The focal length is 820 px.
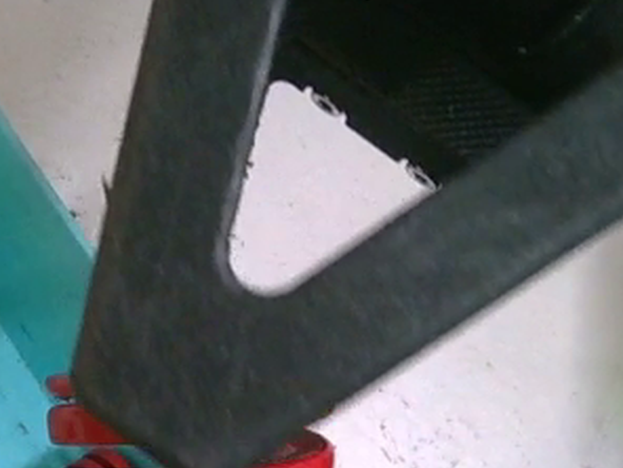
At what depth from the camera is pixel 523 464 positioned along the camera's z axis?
332 mm

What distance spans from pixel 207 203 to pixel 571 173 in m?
0.029

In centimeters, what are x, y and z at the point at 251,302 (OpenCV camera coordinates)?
(-0.5, 0.6, 6.7)

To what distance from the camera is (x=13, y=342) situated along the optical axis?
26.4cm

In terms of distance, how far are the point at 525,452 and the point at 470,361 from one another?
4.3 cm

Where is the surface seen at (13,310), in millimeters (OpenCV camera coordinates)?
(-97, 24, 257)

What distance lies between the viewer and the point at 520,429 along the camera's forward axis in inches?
13.50

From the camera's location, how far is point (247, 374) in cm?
6.6

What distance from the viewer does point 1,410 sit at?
24.9 centimetres

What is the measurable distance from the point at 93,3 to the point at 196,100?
34.4 centimetres

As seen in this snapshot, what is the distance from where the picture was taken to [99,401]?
6.5cm

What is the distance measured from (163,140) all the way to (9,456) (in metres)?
0.205

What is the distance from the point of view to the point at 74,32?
371 mm

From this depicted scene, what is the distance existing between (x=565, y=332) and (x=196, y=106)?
0.347 metres

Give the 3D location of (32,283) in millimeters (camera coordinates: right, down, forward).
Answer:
(-85, 15, 241)

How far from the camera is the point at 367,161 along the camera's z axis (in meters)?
0.401

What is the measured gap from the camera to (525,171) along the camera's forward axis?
0.068m
